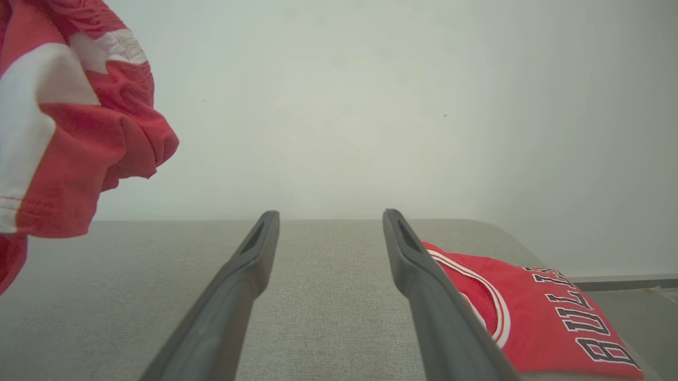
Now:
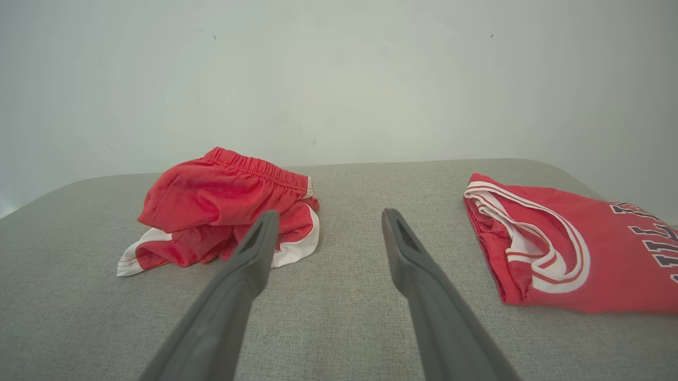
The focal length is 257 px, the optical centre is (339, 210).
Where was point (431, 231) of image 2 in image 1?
[387, 293]
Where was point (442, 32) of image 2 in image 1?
[403, 113]
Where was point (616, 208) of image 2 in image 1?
[537, 277]
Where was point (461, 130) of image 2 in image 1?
[422, 192]
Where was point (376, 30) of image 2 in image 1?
[348, 108]
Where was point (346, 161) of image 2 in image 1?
[320, 214]
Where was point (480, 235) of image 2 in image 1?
hidden
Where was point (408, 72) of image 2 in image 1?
[375, 142]
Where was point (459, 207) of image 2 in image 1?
hidden
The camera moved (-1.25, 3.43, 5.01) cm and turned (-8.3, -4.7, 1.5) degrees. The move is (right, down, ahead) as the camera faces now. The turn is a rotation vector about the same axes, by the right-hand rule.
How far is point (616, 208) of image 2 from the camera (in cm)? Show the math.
In image 1: (537, 277)
Lens distortion: too large to triangulate
Estimated depth: about 25.9 cm
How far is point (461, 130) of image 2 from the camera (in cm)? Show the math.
In image 1: (422, 192)
Lens distortion: small
With the camera's turn undone = (422, 192) rotated by (8.3, 4.7, -1.5) degrees = (447, 150)
Shift in y = 150 - 130 = 20 px
Pixels from centre = 150 - 210 = -60 px
Depth = (focal length * move down - pixels from centre * move ahead) / shift = (257 * 3.43 - (-60) * 5.01) / 20 = (881.51 - (-300.6)) / 20 = 1182.11 / 20 = 59.1 cm
